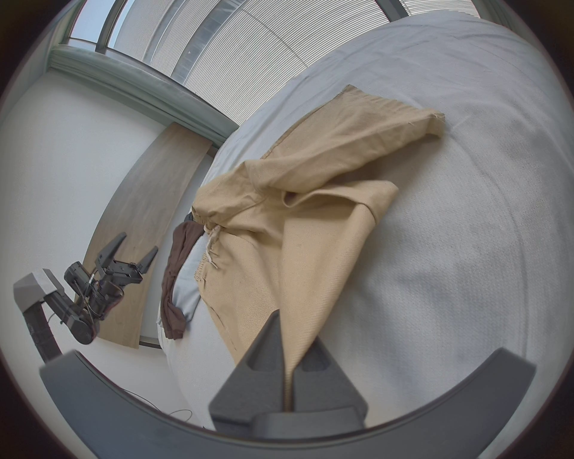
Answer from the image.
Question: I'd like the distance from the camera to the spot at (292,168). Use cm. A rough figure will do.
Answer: 12 centimeters

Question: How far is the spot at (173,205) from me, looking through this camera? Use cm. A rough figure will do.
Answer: 83 centimeters

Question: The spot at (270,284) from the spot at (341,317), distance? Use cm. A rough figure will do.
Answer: 8 centimeters

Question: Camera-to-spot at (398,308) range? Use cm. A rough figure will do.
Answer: 8 centimeters

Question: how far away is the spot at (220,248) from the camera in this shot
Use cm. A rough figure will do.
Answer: 26 centimeters

